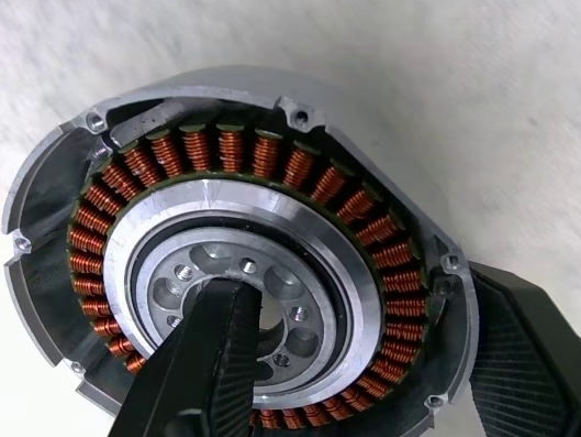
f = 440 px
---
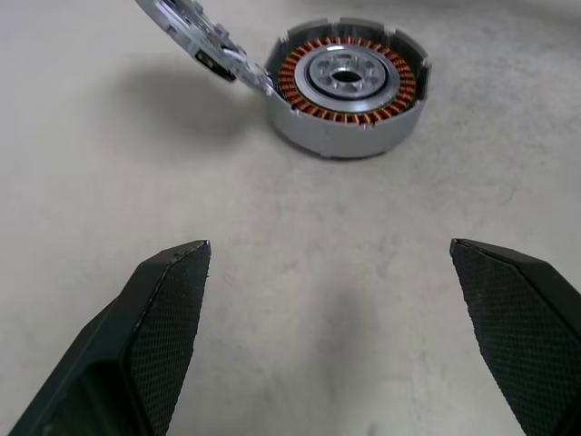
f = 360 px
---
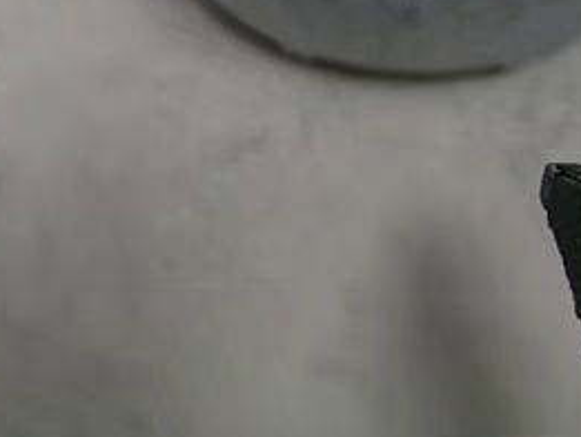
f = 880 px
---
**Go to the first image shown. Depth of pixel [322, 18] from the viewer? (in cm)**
8.7 centimetres

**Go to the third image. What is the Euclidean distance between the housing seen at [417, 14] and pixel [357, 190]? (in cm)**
2.3 centimetres

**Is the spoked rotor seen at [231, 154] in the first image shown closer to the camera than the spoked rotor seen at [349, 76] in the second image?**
Yes

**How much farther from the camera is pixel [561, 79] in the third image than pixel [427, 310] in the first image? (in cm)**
3.6 centimetres

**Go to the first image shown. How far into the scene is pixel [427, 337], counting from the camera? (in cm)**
8.7 centimetres

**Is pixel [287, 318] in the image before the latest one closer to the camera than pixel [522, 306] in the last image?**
No

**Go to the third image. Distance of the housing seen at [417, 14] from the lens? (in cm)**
10.3 centimetres

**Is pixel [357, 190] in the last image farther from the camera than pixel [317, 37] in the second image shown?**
No

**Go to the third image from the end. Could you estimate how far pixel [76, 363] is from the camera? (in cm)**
9.6 centimetres

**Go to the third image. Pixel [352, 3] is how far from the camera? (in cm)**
10.4 centimetres

